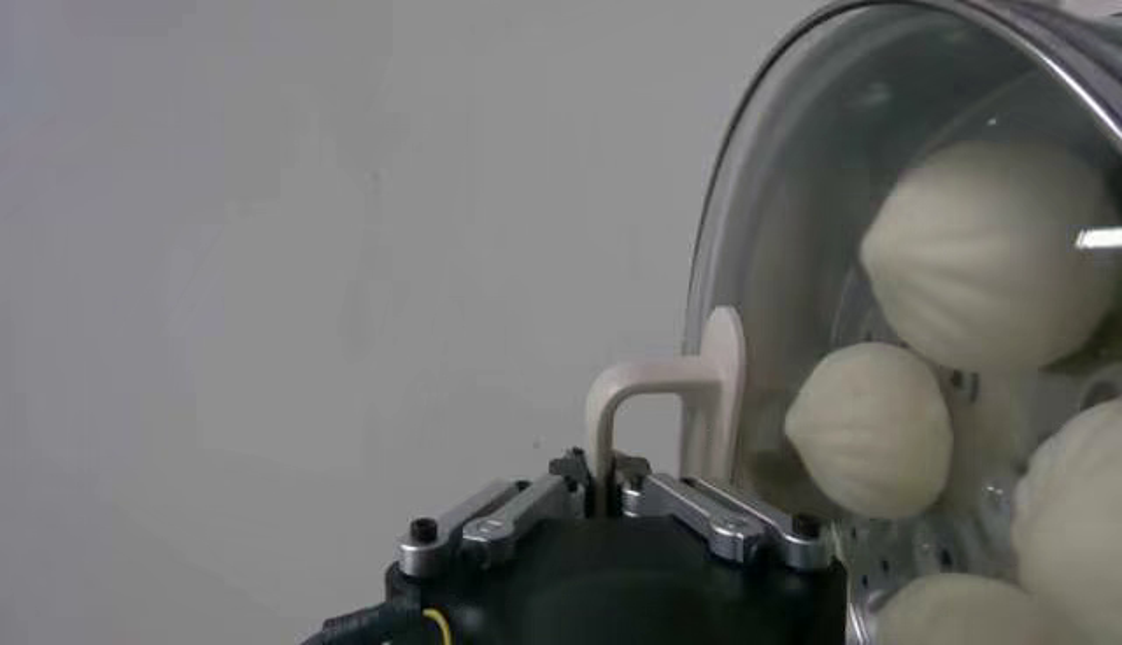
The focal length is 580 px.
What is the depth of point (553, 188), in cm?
48.4
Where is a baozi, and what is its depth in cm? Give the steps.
Pixel: (866, 428)
Endpoints: (830, 354), (921, 510)
Apparent size = √((921 − 830)² + (510 − 354)²) = 181 px
Physical size ≈ 7.3 cm
Distance from the camera = focal length × physical size ÷ apparent size = 580 × 7.3 ÷ 181 = 23.4 cm
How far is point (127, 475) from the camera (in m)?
0.510
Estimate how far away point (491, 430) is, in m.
0.500
